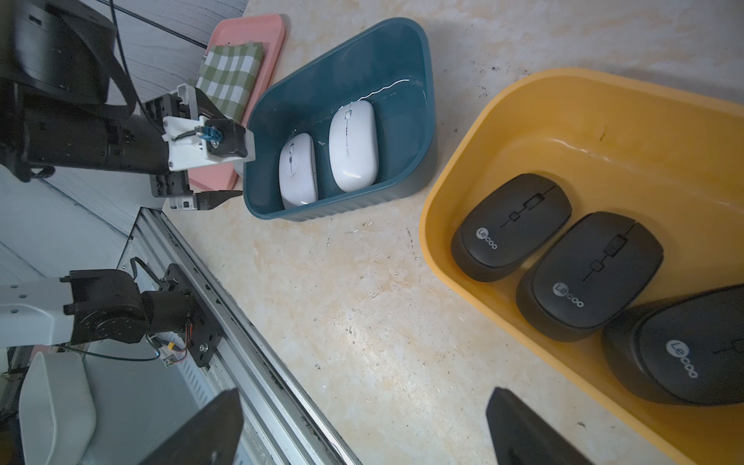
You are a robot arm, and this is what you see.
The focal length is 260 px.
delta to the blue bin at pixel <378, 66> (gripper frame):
right: 1.0 centimeters; up: 12.2 centimeters; forward: 28.6 centimeters
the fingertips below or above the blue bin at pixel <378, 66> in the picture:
below
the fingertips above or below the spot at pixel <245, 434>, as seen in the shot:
above
